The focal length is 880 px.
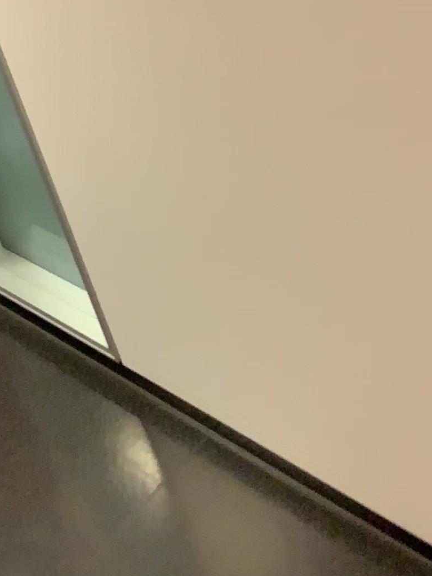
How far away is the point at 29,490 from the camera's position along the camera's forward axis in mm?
1522

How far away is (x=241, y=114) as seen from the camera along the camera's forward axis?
0.91 m

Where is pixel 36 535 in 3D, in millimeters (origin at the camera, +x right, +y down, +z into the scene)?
(-298, 414, 1452)

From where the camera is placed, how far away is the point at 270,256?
1042 millimetres

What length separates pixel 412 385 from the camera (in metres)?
1.02

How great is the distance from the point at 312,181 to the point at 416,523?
1.84 feet

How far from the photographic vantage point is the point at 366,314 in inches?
39.0

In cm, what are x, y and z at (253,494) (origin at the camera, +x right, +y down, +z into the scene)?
(6, 33, 143)

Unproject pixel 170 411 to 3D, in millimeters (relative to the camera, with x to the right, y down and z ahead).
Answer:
(-81, 221, 1579)

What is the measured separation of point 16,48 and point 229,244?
0.37 meters

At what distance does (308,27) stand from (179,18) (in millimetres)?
161

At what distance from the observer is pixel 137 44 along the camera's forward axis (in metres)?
0.95

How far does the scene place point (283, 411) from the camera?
4.17 ft

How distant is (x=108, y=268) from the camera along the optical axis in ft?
4.48

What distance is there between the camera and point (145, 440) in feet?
5.10

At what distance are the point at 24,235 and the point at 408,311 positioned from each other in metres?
0.96
